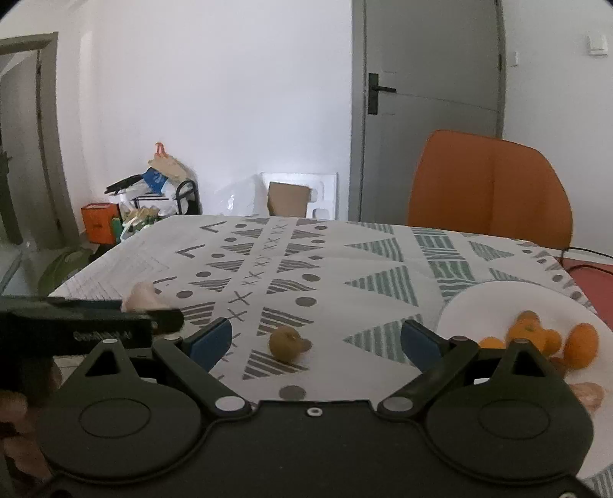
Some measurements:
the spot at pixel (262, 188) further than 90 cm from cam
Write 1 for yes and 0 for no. 1
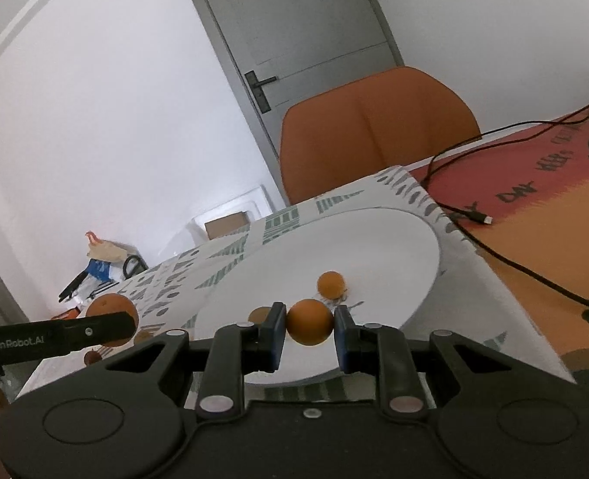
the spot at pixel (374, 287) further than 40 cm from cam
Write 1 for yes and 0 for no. 0
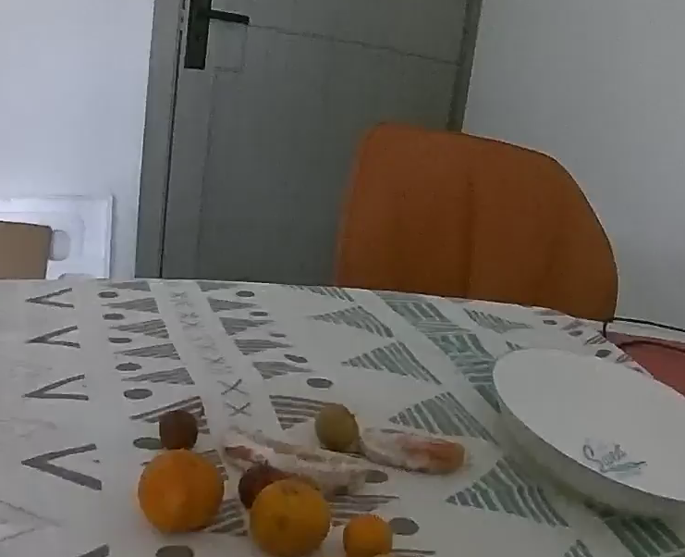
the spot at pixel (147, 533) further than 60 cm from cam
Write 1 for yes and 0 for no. 0
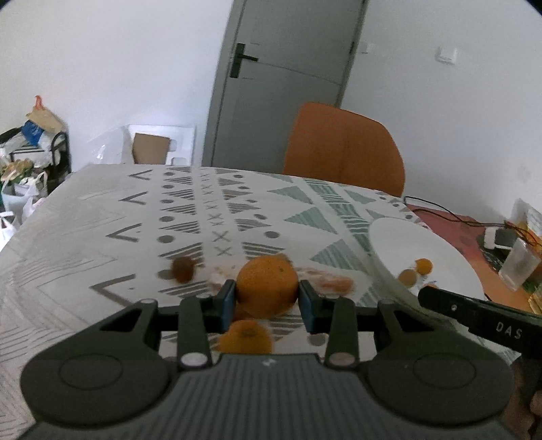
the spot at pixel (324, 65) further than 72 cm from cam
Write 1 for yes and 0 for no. 1
